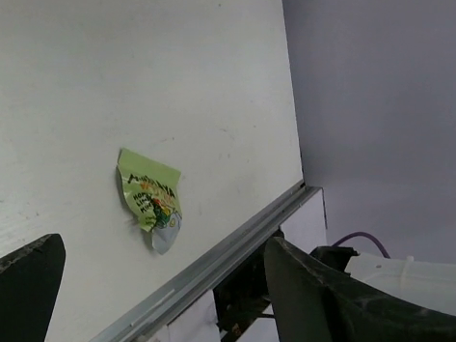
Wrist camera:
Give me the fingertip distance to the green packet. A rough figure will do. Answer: 248 mm
